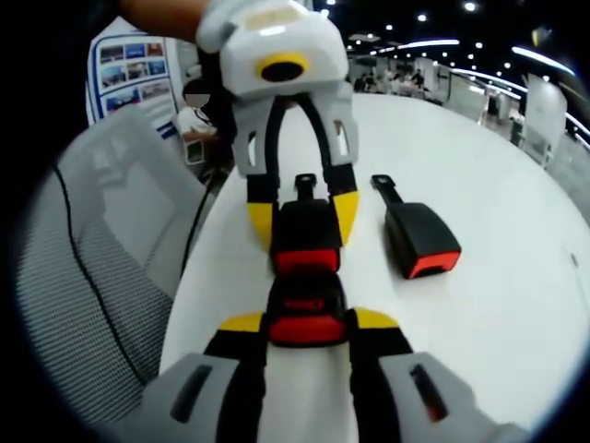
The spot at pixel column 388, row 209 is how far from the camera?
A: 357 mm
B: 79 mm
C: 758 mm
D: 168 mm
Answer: D
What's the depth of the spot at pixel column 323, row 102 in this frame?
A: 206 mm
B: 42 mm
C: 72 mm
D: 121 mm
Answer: D
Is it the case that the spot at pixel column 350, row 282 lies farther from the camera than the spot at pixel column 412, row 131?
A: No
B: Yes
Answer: A
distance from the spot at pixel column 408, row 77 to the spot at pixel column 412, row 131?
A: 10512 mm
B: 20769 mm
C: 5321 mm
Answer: C
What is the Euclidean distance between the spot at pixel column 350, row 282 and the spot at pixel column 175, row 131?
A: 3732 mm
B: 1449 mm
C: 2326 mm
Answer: C
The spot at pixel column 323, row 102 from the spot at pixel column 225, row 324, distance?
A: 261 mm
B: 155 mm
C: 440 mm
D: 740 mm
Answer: B
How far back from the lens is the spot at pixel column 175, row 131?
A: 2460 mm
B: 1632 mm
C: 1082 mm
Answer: B
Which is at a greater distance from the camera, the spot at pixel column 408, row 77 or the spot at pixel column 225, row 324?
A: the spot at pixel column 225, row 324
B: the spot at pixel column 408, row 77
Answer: B
